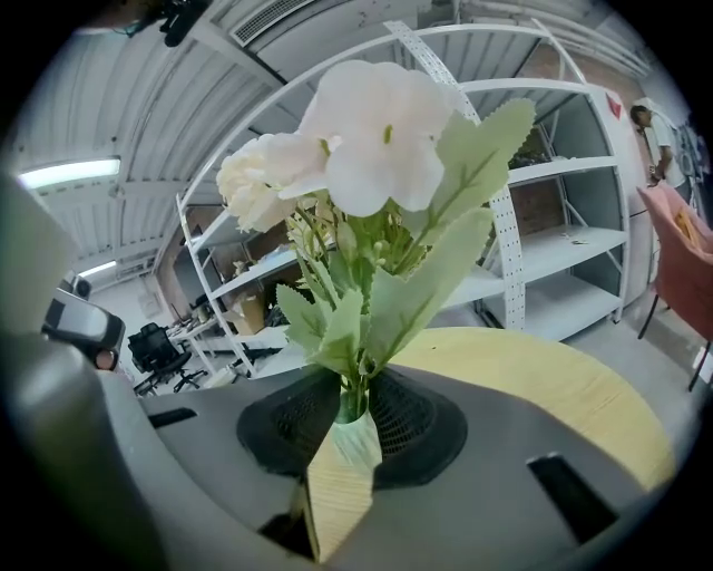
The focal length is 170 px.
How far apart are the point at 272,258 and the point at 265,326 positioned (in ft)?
1.942

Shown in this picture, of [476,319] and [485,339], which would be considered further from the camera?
[476,319]

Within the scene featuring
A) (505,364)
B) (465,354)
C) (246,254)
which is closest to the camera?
(505,364)

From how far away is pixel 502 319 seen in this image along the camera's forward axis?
918mm

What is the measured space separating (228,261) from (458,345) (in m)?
2.431

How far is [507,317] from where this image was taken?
609 mm

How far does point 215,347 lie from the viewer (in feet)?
8.458

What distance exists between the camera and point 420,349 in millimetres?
306

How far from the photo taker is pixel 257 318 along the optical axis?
3.806 ft

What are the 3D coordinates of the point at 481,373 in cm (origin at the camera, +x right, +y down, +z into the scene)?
(18.4, 13.3, 19.8)

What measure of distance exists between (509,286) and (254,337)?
156.0cm

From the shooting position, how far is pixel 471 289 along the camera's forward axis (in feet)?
2.113

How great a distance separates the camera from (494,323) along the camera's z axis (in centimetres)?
96.2

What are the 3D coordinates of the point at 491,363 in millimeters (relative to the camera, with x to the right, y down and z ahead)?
(206, 122, 203)

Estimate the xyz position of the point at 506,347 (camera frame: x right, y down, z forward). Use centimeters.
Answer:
(24.4, 10.5, 21.2)

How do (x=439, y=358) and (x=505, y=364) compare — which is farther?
(x=439, y=358)

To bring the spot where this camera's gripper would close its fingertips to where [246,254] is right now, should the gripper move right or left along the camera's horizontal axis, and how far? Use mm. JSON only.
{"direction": "left", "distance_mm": 1222}

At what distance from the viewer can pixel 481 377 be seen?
19.1 centimetres

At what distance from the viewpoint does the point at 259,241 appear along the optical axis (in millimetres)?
1616

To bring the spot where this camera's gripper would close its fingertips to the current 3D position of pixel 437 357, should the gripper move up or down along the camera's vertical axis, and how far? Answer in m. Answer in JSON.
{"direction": "down", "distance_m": 0.079}

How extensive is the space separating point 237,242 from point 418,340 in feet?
6.403

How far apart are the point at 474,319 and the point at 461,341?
0.998 meters

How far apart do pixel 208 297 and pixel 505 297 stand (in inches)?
78.12

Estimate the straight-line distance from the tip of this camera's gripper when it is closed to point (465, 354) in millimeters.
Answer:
246

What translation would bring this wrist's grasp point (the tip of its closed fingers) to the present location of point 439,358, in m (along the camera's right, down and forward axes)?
(0.152, 0.080, 0.158)

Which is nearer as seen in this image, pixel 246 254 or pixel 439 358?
pixel 439 358

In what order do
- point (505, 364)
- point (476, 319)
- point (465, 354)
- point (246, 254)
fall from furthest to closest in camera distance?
point (246, 254) → point (476, 319) → point (465, 354) → point (505, 364)
